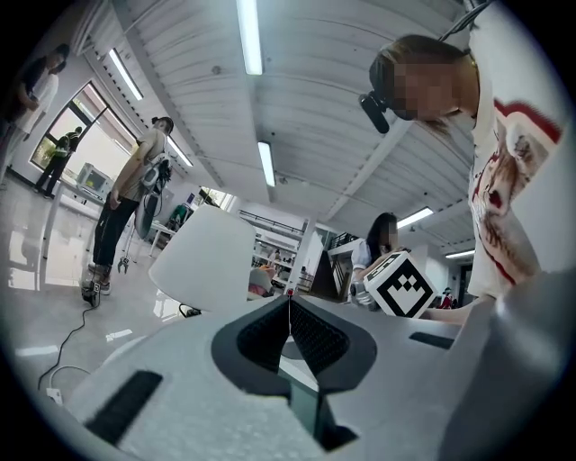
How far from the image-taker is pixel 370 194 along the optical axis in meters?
2.660

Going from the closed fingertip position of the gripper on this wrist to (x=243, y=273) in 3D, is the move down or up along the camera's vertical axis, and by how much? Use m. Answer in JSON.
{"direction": "down", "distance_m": 0.034}

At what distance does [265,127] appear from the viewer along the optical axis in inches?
77.50

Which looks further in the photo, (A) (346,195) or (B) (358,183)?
(A) (346,195)

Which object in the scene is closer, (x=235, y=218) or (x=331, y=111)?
(x=235, y=218)

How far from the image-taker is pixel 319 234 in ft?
18.180

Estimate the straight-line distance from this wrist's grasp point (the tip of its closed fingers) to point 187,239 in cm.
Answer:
20.0

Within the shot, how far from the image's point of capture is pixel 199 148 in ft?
9.500

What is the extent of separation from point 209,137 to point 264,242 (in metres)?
2.929

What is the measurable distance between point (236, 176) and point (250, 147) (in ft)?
5.100

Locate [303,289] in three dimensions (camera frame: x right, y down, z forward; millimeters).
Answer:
(569, 2303, 5000)

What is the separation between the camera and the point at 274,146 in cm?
234.6

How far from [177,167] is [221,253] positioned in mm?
5800

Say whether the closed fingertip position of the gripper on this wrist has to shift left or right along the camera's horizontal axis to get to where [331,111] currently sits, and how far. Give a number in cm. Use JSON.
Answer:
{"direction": "right", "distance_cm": 55.5}

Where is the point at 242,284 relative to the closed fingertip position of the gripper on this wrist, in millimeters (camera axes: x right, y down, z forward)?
(-102, 58, 147)

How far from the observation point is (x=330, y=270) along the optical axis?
5.486 m

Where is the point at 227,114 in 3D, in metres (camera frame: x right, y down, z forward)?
(-1.085, -2.032, 1.841)

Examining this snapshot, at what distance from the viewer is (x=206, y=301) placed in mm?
179

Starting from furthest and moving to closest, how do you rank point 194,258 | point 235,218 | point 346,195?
point 346,195 > point 235,218 > point 194,258

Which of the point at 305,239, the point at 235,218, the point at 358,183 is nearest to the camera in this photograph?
the point at 235,218

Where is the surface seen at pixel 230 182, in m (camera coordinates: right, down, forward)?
(-1.980, -1.631, 4.283)

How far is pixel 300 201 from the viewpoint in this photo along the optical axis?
4066mm

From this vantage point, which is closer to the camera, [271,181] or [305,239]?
[271,181]

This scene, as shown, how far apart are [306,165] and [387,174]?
5.052ft

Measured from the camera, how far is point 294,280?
3.615m

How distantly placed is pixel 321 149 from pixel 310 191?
1359 millimetres

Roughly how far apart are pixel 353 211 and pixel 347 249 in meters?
2.176
